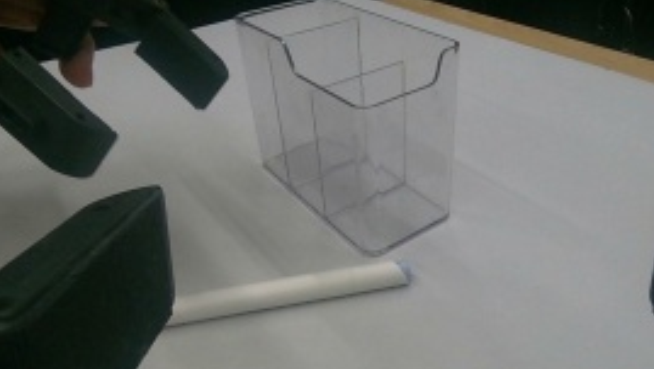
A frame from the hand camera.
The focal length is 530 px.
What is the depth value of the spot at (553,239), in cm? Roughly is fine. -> 27 cm
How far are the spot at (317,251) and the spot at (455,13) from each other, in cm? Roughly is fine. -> 51 cm
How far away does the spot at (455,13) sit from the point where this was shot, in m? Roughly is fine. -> 0.68 m
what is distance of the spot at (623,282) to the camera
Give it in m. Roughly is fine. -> 0.24 m
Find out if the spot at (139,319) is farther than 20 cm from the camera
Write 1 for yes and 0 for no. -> 0
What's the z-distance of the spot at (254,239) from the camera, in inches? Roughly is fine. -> 12 in
